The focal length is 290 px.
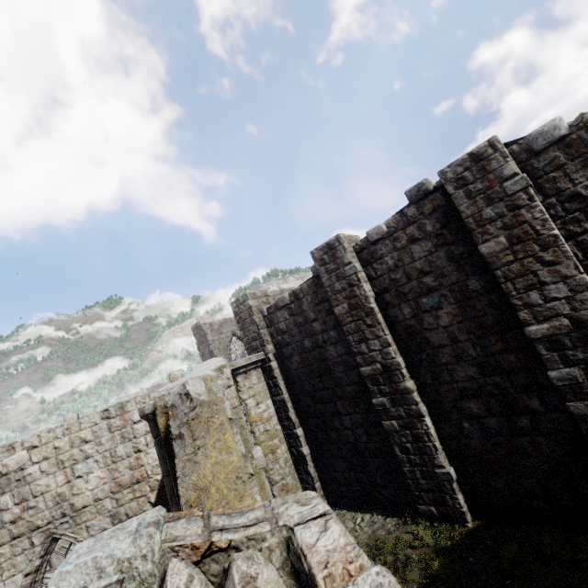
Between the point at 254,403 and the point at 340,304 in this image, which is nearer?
the point at 340,304

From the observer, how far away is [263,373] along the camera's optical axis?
1195 cm

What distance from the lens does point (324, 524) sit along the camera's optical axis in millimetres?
1500

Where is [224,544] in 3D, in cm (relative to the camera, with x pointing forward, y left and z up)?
(149, 35, -127)

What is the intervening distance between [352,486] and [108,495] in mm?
7557

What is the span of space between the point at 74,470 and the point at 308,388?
7.43 m

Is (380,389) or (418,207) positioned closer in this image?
(418,207)

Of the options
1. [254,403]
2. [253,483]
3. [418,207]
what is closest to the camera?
[253,483]

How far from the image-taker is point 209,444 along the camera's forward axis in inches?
124

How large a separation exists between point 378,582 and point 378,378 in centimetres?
798

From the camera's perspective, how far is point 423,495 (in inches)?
318

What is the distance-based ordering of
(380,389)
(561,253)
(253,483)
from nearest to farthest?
1. (253,483)
2. (561,253)
3. (380,389)

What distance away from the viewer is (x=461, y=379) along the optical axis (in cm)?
755

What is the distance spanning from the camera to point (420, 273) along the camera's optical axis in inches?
313

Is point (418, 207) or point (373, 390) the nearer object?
point (418, 207)

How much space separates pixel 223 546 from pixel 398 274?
308 inches

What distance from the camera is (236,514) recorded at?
1687 mm

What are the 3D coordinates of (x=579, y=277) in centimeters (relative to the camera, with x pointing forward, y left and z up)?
(568, -551, 33)

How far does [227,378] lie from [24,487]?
782 cm

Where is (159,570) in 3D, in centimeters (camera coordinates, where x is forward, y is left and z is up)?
(138, 63, -129)

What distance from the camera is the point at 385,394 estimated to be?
852 centimetres

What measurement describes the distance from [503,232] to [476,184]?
49.3 inches

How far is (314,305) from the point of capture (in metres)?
10.4
